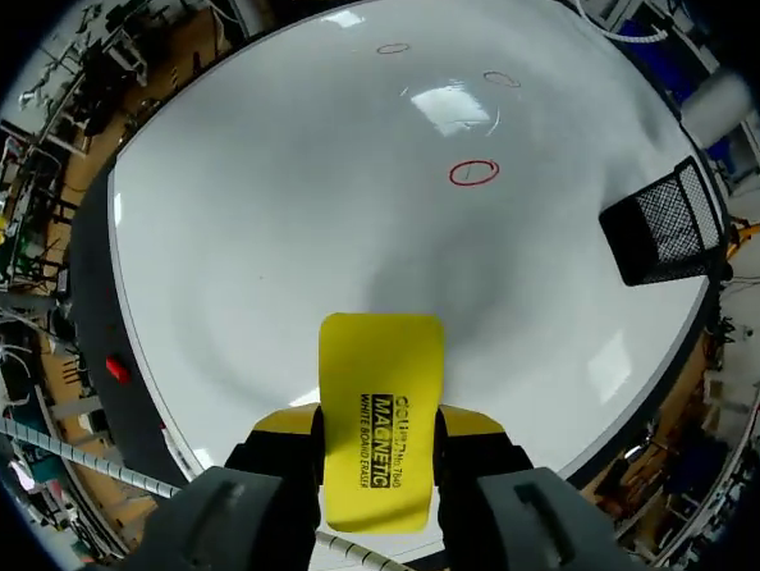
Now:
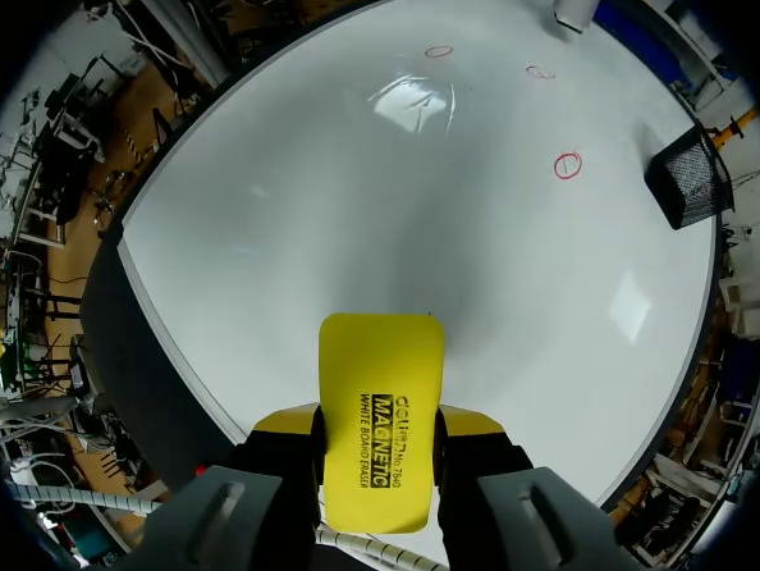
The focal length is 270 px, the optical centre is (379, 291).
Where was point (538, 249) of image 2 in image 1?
[384, 248]
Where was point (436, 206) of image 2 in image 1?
[300, 190]
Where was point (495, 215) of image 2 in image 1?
[350, 207]
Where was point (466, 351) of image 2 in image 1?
[280, 321]
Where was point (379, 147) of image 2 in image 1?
[282, 133]
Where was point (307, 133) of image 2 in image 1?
[242, 115]
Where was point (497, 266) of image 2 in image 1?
[331, 254]
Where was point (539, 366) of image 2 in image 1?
hidden
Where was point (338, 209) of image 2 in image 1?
[233, 180]
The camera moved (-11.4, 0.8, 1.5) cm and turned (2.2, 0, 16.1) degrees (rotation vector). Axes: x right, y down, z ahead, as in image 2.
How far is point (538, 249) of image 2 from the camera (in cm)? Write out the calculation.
In image 1: (384, 248)
Lens distortion: too large to triangulate
Depth by eye: about 16.4 cm
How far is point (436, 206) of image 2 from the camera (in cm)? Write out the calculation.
In image 1: (300, 190)
Lens distortion: too large to triangulate
Depth by eye: about 17.2 cm
